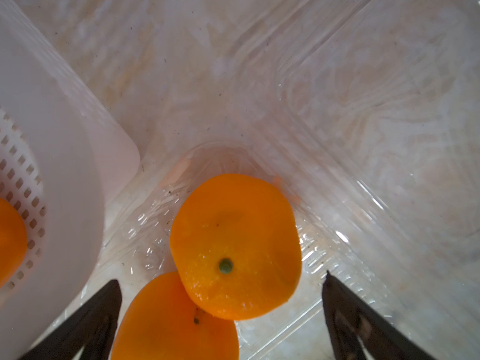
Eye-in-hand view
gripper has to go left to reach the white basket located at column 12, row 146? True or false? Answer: True.
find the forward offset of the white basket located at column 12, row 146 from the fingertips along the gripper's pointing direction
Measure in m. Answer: 0.103
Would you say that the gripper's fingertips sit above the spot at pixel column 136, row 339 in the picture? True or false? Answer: True.
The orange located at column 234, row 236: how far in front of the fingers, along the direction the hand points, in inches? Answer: 0.6
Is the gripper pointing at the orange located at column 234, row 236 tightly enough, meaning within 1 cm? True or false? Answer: False.
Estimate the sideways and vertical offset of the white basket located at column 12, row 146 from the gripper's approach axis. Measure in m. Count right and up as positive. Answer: -0.177, 0.032
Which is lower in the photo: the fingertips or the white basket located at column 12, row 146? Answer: The fingertips.
